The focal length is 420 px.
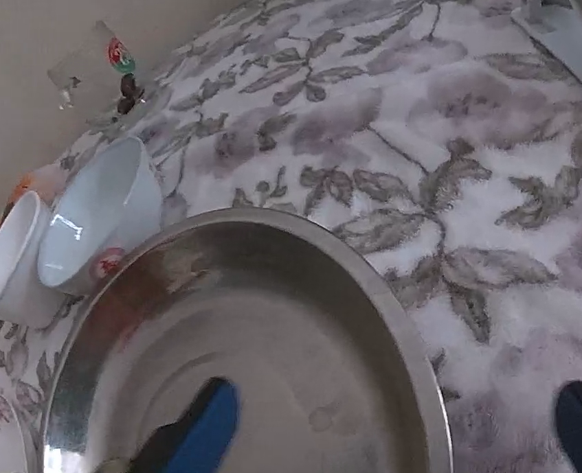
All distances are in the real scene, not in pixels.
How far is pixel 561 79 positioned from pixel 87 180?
0.326 m

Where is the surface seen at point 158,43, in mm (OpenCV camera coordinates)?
(-198, -265, 529)

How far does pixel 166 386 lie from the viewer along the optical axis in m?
0.213

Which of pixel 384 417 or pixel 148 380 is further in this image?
pixel 148 380

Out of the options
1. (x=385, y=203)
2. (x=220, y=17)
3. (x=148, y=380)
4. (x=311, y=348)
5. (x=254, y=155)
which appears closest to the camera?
(x=311, y=348)

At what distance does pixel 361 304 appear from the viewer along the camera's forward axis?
147 millimetres

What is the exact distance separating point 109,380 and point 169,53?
42.8cm

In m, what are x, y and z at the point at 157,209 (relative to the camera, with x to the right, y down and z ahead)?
(-0.085, -0.018, 0.257)

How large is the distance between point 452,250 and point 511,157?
0.187 feet

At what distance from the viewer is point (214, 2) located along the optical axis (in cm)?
52.0

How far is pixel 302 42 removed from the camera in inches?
13.25

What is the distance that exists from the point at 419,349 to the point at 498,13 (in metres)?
0.253

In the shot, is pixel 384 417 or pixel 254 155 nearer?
pixel 384 417

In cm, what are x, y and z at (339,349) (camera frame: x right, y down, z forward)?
(2.0, 4.7, 17.1)

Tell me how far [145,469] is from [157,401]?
15.0 centimetres

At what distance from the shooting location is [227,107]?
0.331 metres

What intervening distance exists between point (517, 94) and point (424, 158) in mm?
66

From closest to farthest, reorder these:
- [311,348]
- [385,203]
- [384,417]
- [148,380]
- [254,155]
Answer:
1. [384,417]
2. [311,348]
3. [385,203]
4. [148,380]
5. [254,155]

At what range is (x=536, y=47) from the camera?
0.208 m

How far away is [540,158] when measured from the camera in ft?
0.554

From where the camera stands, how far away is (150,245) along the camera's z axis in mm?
221

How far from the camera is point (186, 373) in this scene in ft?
0.687
